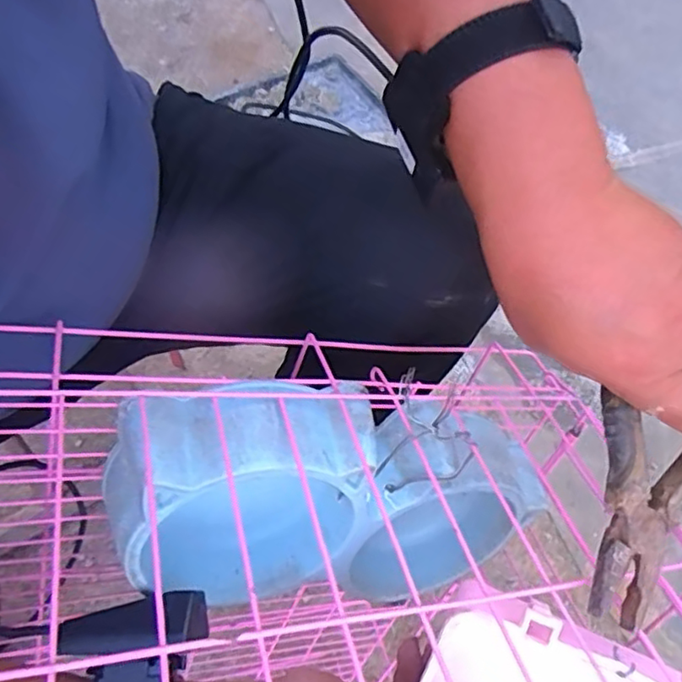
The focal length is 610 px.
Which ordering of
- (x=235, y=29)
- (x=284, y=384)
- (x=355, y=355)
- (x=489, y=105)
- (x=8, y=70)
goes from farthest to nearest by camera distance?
(x=235, y=29)
(x=355, y=355)
(x=284, y=384)
(x=489, y=105)
(x=8, y=70)

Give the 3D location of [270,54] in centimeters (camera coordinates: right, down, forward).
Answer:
(-14.0, -56.9, 121.7)

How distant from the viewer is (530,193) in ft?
0.862

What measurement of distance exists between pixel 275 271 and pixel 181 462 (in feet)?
0.542

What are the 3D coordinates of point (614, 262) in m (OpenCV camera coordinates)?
(0.117, -0.034, 0.262)

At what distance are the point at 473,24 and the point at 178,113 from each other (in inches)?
10.38

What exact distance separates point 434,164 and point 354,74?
94.7 centimetres

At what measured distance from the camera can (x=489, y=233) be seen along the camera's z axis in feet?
0.919

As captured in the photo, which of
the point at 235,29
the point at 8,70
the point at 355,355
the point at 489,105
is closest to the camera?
the point at 8,70

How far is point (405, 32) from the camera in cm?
27.4

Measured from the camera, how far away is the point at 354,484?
325 mm

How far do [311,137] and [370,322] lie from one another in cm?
14.2

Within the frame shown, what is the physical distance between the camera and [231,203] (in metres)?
0.403

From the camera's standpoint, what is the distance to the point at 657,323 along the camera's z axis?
25.7cm

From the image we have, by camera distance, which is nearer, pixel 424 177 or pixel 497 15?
pixel 497 15

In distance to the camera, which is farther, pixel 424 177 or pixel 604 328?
pixel 424 177

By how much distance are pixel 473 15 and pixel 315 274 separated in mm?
190

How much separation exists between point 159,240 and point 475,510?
28.7 cm

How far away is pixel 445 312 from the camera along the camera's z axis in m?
0.402

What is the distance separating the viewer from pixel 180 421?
0.978 feet

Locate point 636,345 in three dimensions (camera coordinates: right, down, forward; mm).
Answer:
(125, 2, 259)

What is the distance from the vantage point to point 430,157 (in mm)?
318

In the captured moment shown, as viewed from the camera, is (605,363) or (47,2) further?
(605,363)
